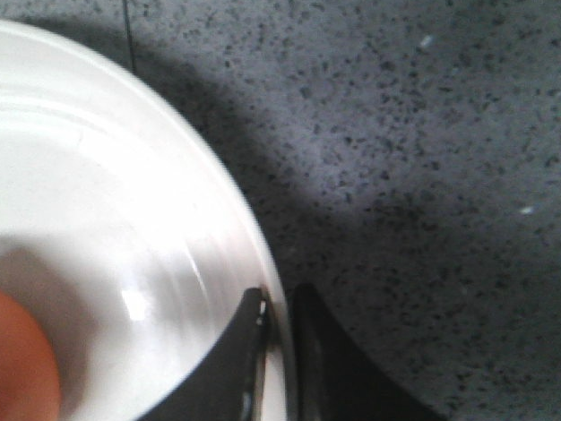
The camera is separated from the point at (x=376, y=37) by 127 mm.
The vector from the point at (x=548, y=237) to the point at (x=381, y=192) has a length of 48 mm.
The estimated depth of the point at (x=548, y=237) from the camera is 126 mm.
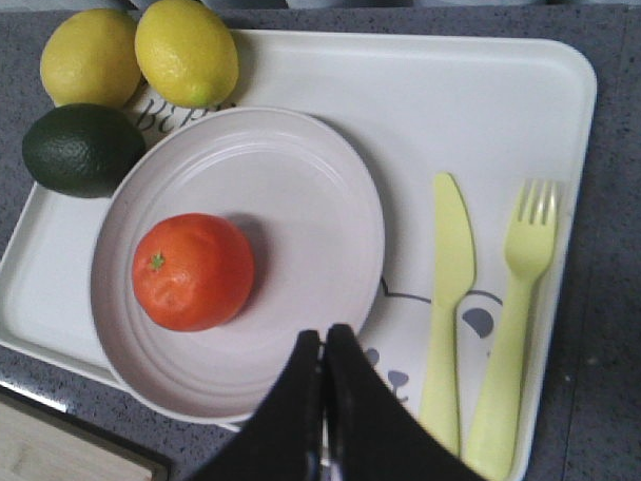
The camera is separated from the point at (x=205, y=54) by 330 mm.
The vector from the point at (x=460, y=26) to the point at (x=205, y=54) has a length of 166 mm.
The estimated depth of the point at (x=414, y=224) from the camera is 309 mm.
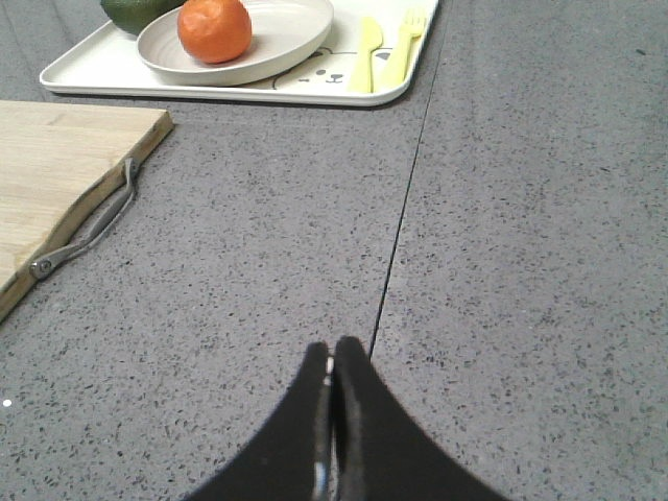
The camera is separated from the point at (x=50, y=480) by 232 mm.
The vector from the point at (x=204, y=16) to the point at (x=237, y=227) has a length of 240 mm.
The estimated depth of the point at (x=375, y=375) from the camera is 95 mm.
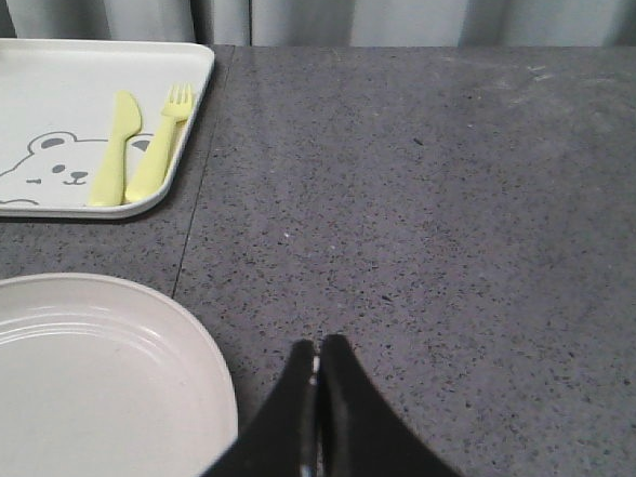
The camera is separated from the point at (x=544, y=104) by 491 mm.
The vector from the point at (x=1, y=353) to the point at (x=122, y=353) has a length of 60 mm.
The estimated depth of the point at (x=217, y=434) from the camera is 232 mm.
